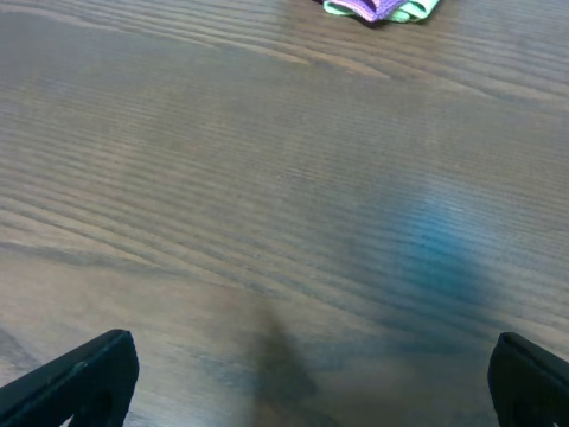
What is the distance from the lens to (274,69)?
286 millimetres

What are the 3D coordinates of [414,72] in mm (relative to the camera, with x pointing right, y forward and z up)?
(96, 277, 104)

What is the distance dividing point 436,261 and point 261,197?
0.342 ft

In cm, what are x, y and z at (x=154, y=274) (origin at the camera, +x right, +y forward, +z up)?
(-6.7, 20.6, -3.2)

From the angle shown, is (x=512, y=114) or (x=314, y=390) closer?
(x=314, y=390)

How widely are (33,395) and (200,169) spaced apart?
0.18 metres

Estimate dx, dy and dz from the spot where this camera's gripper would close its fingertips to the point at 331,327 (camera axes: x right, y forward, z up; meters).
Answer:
(0.017, 0.090, -0.021)

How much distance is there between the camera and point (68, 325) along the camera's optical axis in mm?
194

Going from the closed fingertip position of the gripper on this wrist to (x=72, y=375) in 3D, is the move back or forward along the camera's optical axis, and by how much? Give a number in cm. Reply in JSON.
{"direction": "back", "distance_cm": 2.0}

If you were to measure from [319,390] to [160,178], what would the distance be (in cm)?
15.1

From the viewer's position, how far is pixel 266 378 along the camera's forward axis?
0.17 m

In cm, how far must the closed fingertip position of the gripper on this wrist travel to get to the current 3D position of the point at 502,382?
4.7

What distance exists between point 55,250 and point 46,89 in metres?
0.14

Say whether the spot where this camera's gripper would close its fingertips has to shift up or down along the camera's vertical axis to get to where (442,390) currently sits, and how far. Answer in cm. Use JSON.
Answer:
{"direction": "down", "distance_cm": 4.6}

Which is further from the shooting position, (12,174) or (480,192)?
(12,174)

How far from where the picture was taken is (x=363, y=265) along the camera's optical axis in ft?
0.66

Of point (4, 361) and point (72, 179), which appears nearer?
point (4, 361)

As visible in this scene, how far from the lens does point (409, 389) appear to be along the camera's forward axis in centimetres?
16.8

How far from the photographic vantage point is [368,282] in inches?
7.71

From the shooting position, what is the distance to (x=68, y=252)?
8.50 inches

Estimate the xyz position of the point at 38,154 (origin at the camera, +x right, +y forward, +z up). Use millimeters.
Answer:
(-156, 254, 37)

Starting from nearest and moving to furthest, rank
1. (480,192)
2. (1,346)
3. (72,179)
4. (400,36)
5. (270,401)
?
(270,401) < (1,346) < (480,192) < (72,179) < (400,36)

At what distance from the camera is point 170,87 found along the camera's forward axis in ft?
0.92

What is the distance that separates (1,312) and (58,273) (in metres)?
0.03

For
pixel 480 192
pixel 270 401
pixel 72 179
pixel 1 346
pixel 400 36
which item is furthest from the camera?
pixel 400 36

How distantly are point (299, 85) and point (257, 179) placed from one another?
86mm

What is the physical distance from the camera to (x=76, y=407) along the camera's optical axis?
3.04 inches
